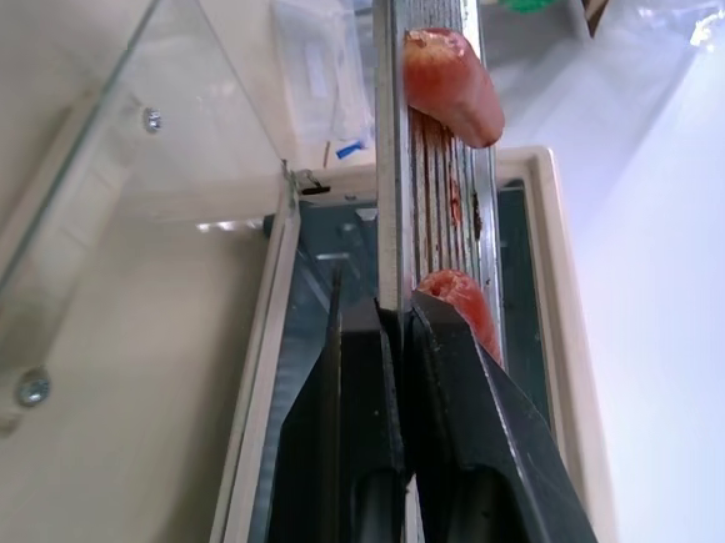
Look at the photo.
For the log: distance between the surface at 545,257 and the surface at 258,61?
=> 265 millimeters.
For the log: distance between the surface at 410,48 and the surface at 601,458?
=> 188 millimeters.
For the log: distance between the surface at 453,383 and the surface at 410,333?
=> 14 millimeters.
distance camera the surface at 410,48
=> 101 millimeters.
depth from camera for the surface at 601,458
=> 208 millimeters.
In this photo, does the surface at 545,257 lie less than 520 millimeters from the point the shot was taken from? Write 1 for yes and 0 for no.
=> 1
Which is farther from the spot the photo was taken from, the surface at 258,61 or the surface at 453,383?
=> The surface at 258,61.
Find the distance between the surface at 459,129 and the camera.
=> 134 millimeters.
